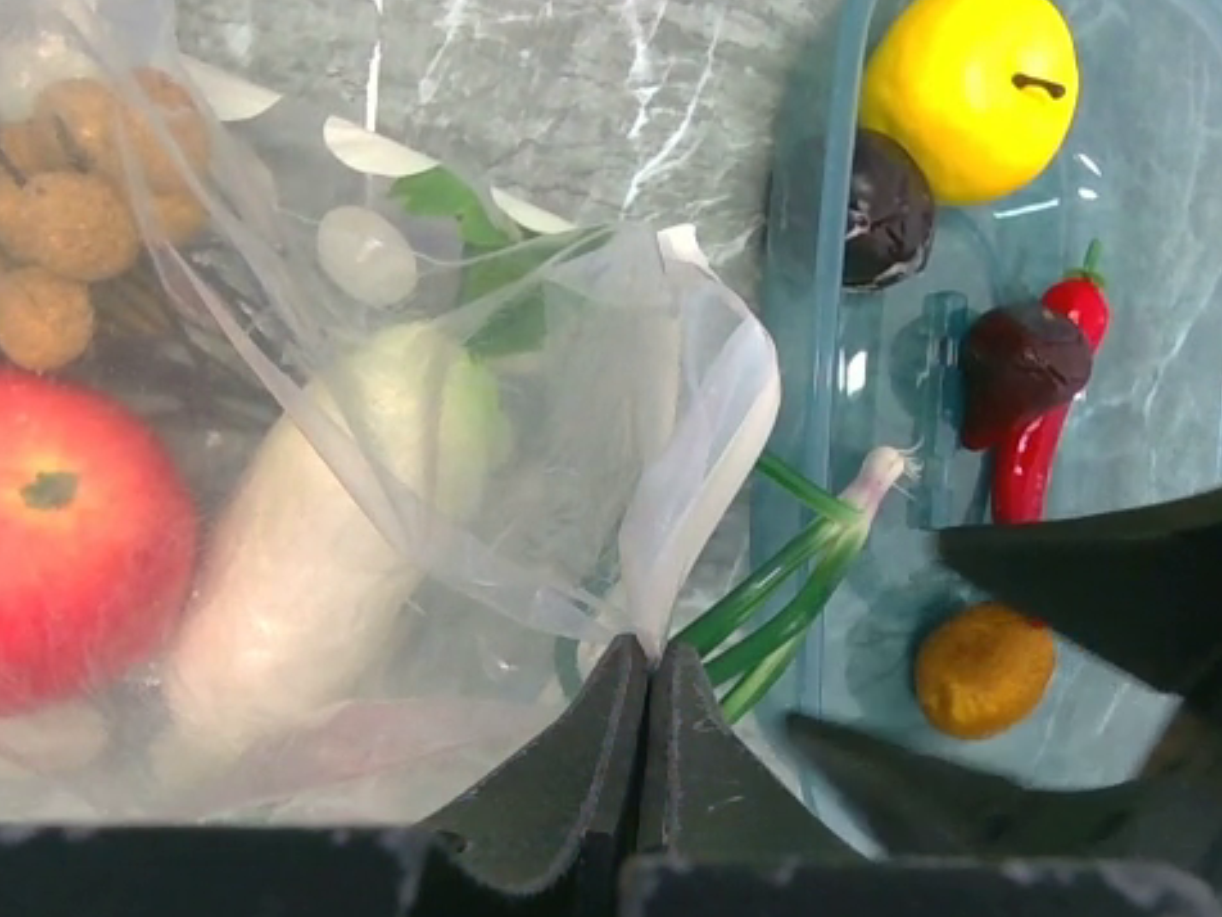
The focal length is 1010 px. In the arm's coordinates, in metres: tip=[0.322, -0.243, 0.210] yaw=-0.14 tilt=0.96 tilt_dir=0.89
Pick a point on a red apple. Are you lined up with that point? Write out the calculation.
Red apple: pixel (39, 515)
Where the gripper would land if lowered straight down: (361, 567)
Offset right in the image ≈ -0.071 m
Offset up in the image ≈ 0.015 m
Image right, in the arm's axes = (cos(yaw), sin(yaw)) = (cos(-0.14), sin(-0.14)) = (0.990, -0.140)
Image up, in the arm's axes = (-sin(yaw), cos(yaw)) = (0.140, 0.990)
Move = offset right · image right + offset up · image up = -0.071 · (0.990, -0.140) + 0.015 · (0.140, 0.990) = (-0.068, 0.025) m
Goal = tip + move = (0.322, -0.243) + (-0.068, 0.025) = (0.254, -0.218) m
Length of the move = √((-0.068)² + 0.025²) = 0.072 m
Lined up (within 0.02 m)? 0.072 ≥ 0.02, so no
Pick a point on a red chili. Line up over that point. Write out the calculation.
Red chili: pixel (1025, 455)
Where the gripper would land if lowered straight down: (361, 567)
Offset right in the image ≈ 0.308 m
Offset up in the image ≈ 0.029 m
Image right, in the arm's axes = (cos(yaw), sin(yaw)) = (cos(-0.14), sin(-0.14)) = (0.990, -0.140)
Image up, in the arm's axes = (-sin(yaw), cos(yaw)) = (0.140, 0.990)
Move = offset right · image right + offset up · image up = 0.308 · (0.990, -0.140) + 0.029 · (0.140, 0.990) = (0.309, -0.014) m
Goal = tip + move = (0.322, -0.243) + (0.309, -0.014) = (0.631, -0.257) m
Length of the move = √(0.309² + (-0.014)²) = 0.309 m
Lined up before the move (within 0.02 m)? 0.309 ≥ 0.02, so no
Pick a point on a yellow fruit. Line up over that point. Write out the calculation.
Yellow fruit: pixel (974, 75)
Where the gripper would land if lowered straight down: (361, 567)
Offset right in the image ≈ 0.209 m
Offset up in the image ≈ 0.163 m
Image right, in the arm's axes = (cos(yaw), sin(yaw)) = (cos(-0.14), sin(-0.14)) = (0.990, -0.140)
Image up, in the arm's axes = (-sin(yaw), cos(yaw)) = (0.140, 0.990)
Move = offset right · image right + offset up · image up = 0.209 · (0.990, -0.140) + 0.163 · (0.140, 0.990) = (0.230, 0.132) m
Goal = tip + move = (0.322, -0.243) + (0.230, 0.132) = (0.552, -0.111) m
Length of the move = √(0.230² + 0.132²) = 0.265 m
Lined up before the move (within 0.02 m)? 0.265 ≥ 0.02, so no
